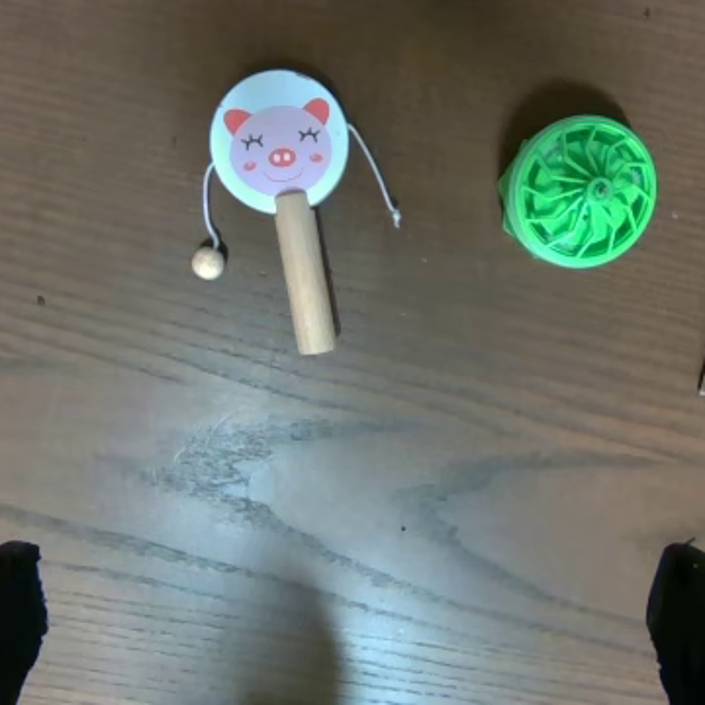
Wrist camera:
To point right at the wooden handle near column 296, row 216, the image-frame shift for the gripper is up.
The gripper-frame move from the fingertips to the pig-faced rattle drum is 0.019 metres to the left, 0.044 metres up and 0.167 metres forward.
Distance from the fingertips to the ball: 0.165 metres.
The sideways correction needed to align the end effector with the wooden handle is 0.014 metres to the left.
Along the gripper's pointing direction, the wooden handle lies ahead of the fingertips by 0.157 metres.
